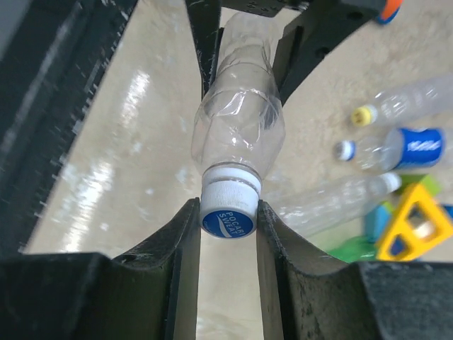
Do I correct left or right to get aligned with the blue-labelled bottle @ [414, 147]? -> Right.
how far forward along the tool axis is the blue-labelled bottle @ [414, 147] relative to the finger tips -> 216 mm.
